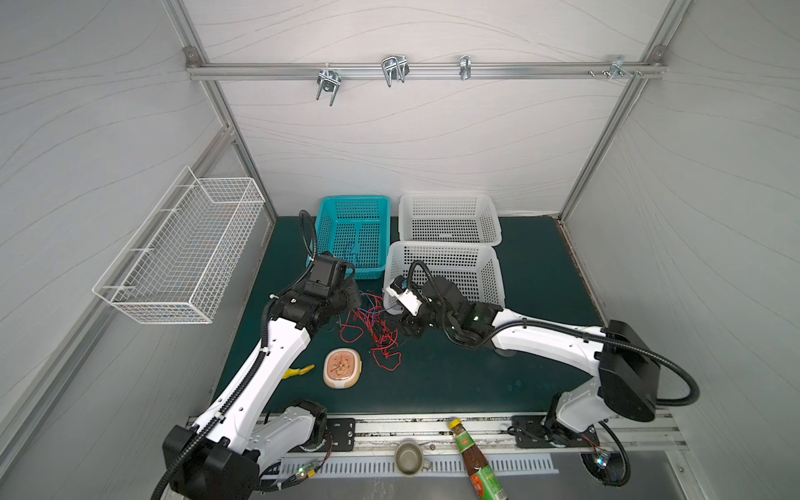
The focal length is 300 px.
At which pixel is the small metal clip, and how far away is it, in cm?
(465, 70), 80.0 cm
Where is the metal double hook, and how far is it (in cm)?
(396, 67), 78.7 cm
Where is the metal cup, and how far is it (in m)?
(410, 461), 0.712 m
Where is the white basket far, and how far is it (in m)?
(467, 218), 1.233 m
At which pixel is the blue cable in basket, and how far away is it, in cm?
(361, 249), 113.4 cm
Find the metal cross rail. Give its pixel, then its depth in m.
(194, 71), 0.789 m
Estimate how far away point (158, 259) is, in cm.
65.2
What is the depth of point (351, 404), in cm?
81.0
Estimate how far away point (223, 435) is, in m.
0.39
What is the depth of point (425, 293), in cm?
61.6
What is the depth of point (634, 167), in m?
0.91
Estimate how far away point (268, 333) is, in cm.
49.0
